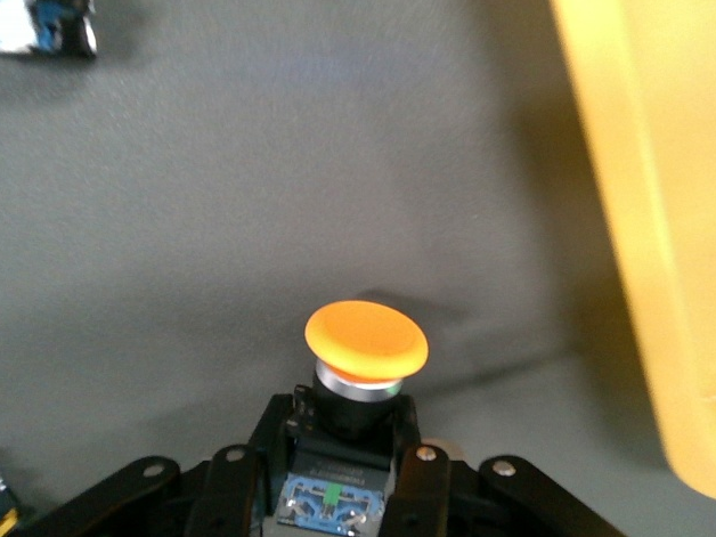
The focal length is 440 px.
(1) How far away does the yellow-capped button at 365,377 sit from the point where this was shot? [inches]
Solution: Somewhere near 5.3 in.
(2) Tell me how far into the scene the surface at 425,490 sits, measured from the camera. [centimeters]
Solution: 9.7 cm or so.
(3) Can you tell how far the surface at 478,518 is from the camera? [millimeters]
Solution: Around 103 mm.
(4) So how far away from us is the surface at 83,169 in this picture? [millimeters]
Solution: Maybe 153 mm.
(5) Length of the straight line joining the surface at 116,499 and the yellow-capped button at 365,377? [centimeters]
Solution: approx 7.0 cm
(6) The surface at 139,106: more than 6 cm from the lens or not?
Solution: Yes.
